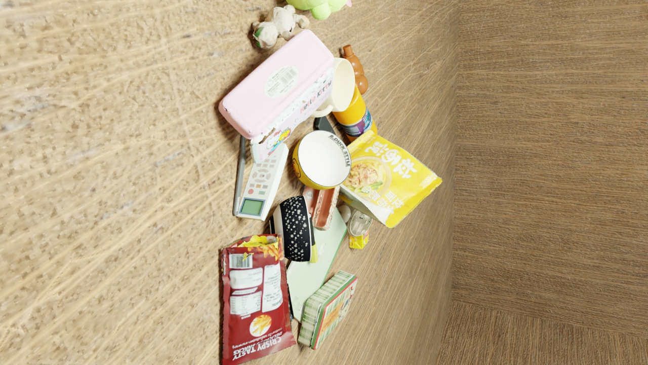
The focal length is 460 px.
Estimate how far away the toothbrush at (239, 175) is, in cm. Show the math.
Edge pixels: (244, 137), (236, 215)
True span parallel to the image plane ≈ 12.7 cm
Apparent span = √((244 − 236)² + (215 − 137)²) = 78 px
Depth = focal length × true span ÷ apparent span = 460 × 12.7 ÷ 78 = 74.9 cm
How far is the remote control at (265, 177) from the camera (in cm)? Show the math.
Edge pixels: (282, 143), (254, 219)
True span parallel to the image plane ≈ 13.6 cm
Apparent span = √((282 − 254)² + (219 − 143)²) = 81 px
Depth = focal length × true span ÷ apparent span = 460 × 13.6 ÷ 81 = 77.2 cm
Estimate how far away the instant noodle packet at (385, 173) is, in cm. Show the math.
Edge pixels: (347, 145), (428, 195)
True span parallel to the image plane ≈ 20.8 cm
Apparent span = √((428 − 347)² + (195 − 145)²) = 95 px
Depth = focal length × true span ÷ apparent span = 460 × 20.8 ÷ 95 = 100.7 cm
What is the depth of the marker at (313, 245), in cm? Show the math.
Edge pixels: (310, 216), (311, 263)
True span parallel to the image plane ≈ 9.4 cm
Apparent span = √((311 − 310)² + (263 − 216)²) = 47 px
Depth = focal length × true span ÷ apparent span = 460 × 9.4 ÷ 47 = 92.0 cm
